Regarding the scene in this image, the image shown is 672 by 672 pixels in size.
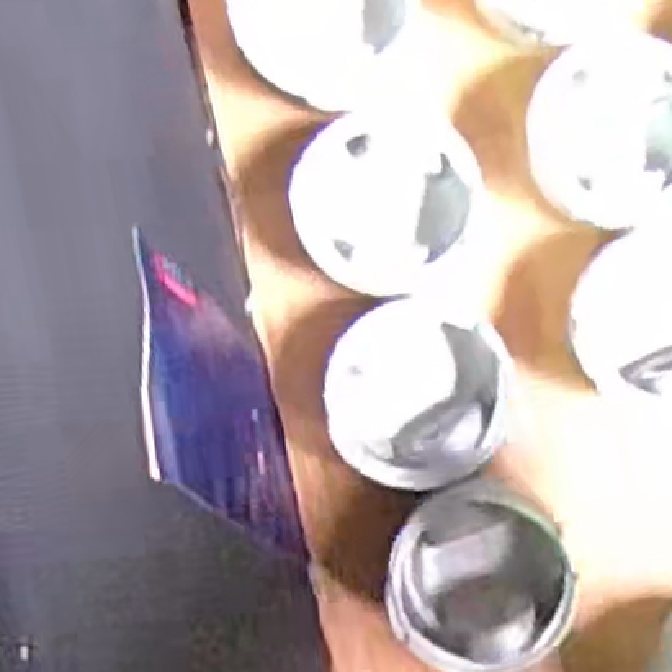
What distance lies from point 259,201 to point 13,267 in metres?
0.36

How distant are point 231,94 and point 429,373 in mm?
219

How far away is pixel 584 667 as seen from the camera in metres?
0.78

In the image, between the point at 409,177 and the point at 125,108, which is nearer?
the point at 125,108

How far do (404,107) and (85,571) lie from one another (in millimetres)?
380

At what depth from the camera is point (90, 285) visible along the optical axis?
54.3cm

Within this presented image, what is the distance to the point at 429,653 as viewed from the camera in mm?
697

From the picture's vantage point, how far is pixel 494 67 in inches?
29.99

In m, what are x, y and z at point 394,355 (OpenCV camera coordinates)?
(0.035, 0.011, 0.737)

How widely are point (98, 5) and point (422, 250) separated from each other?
233mm

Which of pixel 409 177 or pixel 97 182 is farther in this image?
pixel 409 177

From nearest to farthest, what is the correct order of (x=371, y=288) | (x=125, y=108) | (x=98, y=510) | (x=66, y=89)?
(x=98, y=510) → (x=66, y=89) → (x=125, y=108) → (x=371, y=288)

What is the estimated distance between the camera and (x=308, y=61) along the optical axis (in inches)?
28.83

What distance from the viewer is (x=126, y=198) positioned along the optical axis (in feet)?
2.01

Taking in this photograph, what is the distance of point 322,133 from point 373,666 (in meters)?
0.33

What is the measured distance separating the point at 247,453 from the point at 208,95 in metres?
0.23

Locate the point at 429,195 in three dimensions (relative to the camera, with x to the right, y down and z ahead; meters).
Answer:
(0.056, -0.085, 0.752)

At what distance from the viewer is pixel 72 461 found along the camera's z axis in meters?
0.47

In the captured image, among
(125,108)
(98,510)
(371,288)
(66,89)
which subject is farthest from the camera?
(371,288)

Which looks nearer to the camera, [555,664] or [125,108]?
[125,108]

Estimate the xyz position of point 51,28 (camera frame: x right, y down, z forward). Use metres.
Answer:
(-0.122, -0.132, 0.539)

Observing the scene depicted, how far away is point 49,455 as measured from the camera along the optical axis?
45.0 centimetres

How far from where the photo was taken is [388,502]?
31.88 inches
